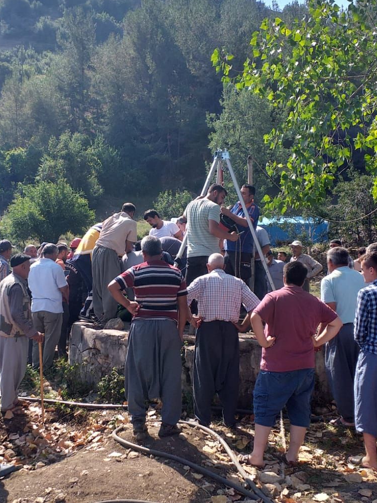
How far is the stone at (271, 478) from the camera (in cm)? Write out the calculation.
Edges: (258, 476), (284, 479)
True size ≈ 23.3 cm
Size in the image = √((284 − 258)² + (479 − 476)²) = 26 px
Focal length ≈ 610 px
Distance = focal length × true size / size in the image = 610 × 23.3 / 26 = 546.7 cm
